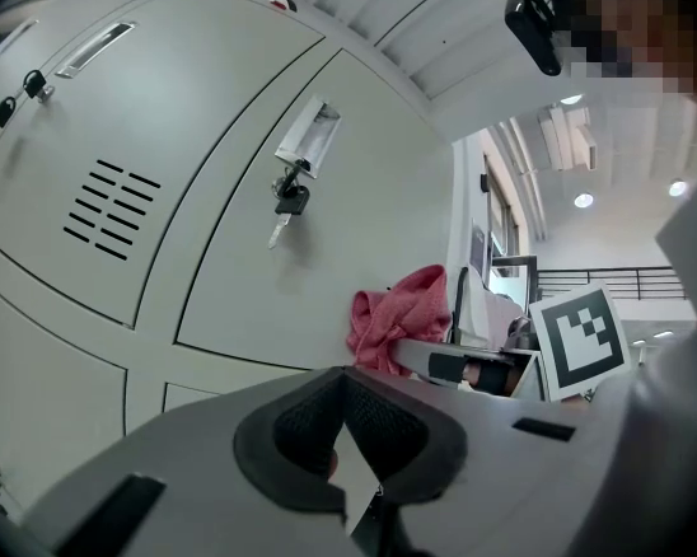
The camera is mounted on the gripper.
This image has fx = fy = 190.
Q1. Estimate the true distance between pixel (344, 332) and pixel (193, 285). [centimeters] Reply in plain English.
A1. In the real scene, pixel (344, 332) and pixel (193, 285) are separated by 13.6 cm, point to point.

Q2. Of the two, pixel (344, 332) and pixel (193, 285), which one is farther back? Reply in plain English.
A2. In terms of distance to the camera, between pixel (344, 332) and pixel (193, 285) the larger belongs to pixel (344, 332).

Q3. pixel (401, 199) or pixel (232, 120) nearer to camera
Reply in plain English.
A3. Of pixel (401, 199) and pixel (232, 120), the shallower in depth is pixel (232, 120).

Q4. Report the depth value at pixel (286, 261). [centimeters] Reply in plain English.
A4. The distance from the camera to pixel (286, 261) comes out to 15.2 cm.

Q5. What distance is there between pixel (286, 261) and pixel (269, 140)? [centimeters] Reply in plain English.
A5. The direct distance between pixel (286, 261) and pixel (269, 140) works out to 11.1 cm.

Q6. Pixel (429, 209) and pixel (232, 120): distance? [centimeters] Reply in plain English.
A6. A string stretched from pixel (429, 209) to pixel (232, 120) would measure 27.0 cm.

